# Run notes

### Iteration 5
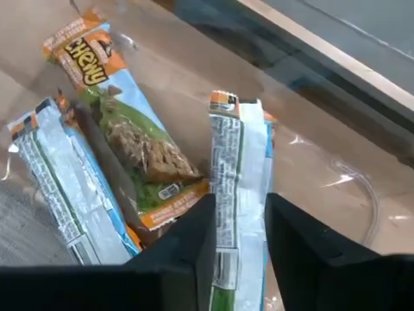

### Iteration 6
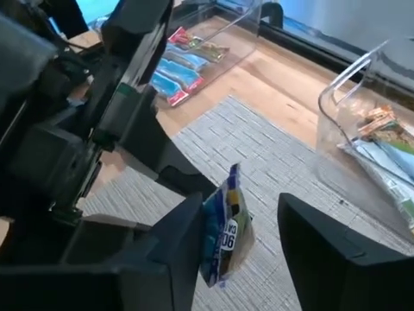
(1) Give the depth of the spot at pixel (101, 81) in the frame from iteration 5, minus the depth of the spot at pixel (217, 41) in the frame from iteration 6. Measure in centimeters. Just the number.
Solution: -38.2

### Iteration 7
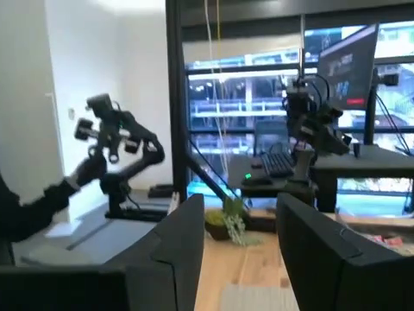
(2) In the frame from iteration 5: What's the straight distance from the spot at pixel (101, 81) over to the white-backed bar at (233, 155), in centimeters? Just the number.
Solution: 8.3
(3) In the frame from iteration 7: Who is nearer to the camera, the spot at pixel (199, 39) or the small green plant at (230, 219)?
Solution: small green plant at (230, 219)
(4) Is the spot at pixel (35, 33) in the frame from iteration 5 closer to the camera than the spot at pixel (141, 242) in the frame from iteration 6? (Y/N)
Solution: N
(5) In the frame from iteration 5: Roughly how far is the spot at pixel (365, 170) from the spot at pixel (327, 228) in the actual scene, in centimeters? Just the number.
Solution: 11.8
